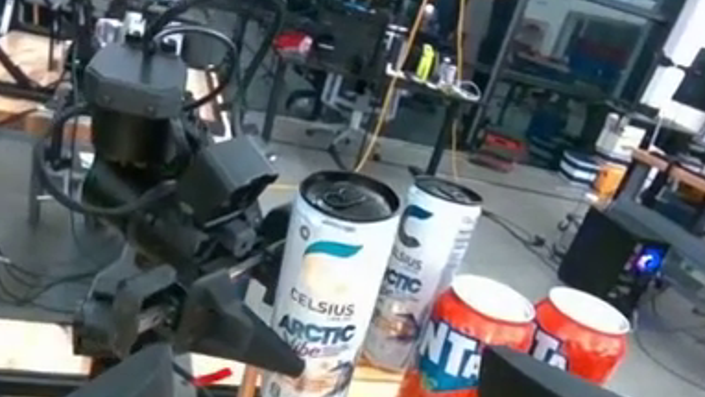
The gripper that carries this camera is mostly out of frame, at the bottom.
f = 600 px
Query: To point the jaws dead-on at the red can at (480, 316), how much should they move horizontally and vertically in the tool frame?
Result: right 106 millimeters and down 96 millimeters
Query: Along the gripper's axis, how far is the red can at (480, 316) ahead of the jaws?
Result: approximately 235 millimeters
